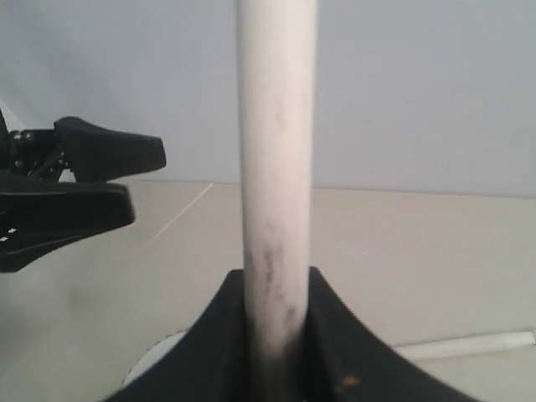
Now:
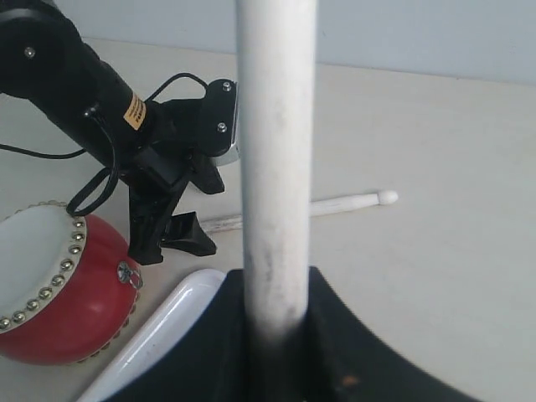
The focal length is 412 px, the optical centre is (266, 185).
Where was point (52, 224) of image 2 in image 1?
hidden
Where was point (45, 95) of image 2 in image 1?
moved
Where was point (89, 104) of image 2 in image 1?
moved
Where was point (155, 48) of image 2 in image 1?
hidden
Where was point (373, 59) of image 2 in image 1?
[498, 186]
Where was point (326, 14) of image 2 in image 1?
[443, 149]
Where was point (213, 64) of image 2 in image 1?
[332, 198]
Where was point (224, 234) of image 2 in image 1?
hidden
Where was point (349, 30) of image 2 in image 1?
[469, 161]
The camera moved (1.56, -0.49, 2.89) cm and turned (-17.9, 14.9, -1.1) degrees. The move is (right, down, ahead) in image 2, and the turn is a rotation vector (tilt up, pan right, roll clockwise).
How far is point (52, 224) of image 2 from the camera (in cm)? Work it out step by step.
In image 1: hidden, so can't triangulate
Estimated depth ≈ 35.2 cm
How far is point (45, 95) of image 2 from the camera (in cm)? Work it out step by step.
In image 1: it moved, so can't triangulate
Estimated depth ≈ 25.6 cm
